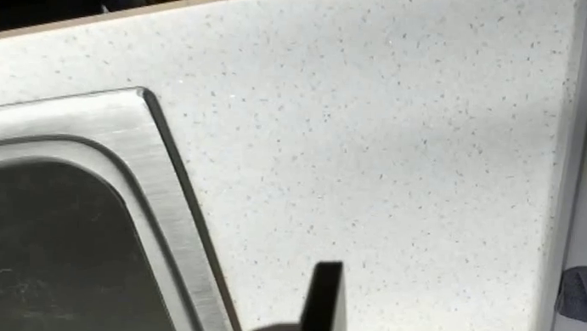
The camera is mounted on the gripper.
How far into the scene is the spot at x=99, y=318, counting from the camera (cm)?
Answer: Estimated at 66.2cm.
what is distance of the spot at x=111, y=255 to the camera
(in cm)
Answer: Depth: 62.4cm.
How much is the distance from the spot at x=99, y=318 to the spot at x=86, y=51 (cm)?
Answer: Around 33.8cm, point to point.
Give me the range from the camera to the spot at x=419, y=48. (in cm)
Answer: Somewhere near 40.7cm.
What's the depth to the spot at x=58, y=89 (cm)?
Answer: It's about 43.2cm away.
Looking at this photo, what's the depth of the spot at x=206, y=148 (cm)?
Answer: The depth is 44.2cm.
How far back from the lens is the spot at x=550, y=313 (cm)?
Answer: 46.5cm or so.
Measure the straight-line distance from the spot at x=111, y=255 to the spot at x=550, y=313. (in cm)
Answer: They're about 40.8cm apart.
